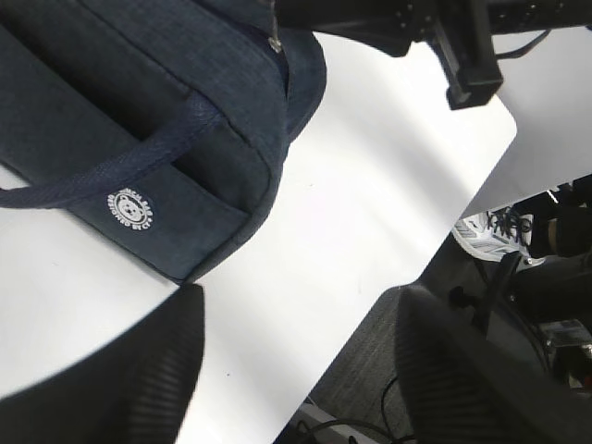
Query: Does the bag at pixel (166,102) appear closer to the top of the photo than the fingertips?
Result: Yes.
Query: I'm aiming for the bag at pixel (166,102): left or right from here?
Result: Left.
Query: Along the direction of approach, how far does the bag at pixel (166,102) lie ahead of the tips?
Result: 12.5 centimeters.
